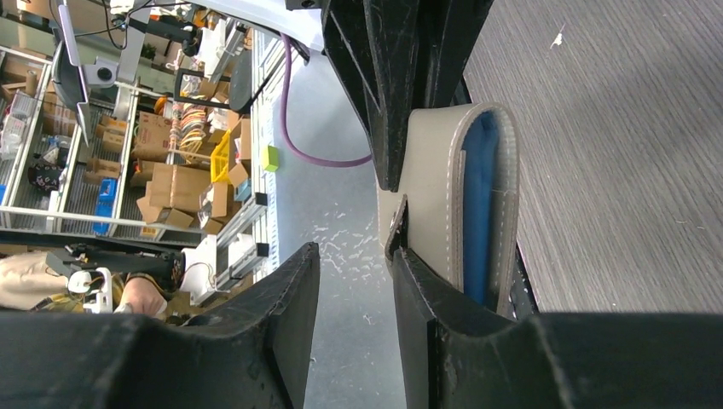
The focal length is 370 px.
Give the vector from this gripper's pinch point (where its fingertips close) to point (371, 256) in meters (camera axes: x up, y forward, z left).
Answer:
(-0.051, 0.350, -0.013)

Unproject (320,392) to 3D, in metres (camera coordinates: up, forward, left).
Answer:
(-0.278, 0.546, 0.065)

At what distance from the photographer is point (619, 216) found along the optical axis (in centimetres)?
27.9

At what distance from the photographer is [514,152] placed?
0.10m

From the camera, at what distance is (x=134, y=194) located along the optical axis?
3.52 meters

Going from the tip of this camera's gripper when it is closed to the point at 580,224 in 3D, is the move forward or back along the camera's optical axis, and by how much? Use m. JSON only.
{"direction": "forward", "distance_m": 0.151}

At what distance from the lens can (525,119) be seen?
1.159ft

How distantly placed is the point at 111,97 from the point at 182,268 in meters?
3.64

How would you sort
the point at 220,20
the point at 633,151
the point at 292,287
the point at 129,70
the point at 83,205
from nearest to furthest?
the point at 292,287 → the point at 633,151 → the point at 129,70 → the point at 220,20 → the point at 83,205

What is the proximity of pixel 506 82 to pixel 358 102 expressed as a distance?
10.44 inches

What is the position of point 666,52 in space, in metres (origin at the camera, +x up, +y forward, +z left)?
(0.114, 0.271, -0.225)

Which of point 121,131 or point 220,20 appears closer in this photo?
point 220,20

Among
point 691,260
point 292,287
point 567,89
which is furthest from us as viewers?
point 567,89

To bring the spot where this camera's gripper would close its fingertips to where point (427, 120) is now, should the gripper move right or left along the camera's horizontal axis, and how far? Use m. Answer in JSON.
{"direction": "right", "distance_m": 0.025}

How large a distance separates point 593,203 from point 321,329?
41.8 centimetres

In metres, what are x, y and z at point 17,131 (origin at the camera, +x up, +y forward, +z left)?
(0.637, 3.125, 2.963)

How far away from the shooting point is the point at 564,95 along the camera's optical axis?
0.33 meters

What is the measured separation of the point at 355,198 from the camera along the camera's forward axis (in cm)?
54.6

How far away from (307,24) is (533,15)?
22.8 centimetres

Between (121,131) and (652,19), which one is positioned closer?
(652,19)

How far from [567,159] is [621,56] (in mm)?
90

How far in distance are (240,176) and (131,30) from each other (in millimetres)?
2314

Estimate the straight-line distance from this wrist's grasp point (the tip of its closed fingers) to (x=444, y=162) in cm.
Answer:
5.9

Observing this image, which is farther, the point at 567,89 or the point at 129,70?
the point at 129,70

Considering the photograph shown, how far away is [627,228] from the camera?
273 millimetres

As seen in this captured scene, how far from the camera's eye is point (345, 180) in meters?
0.57

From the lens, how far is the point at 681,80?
261mm
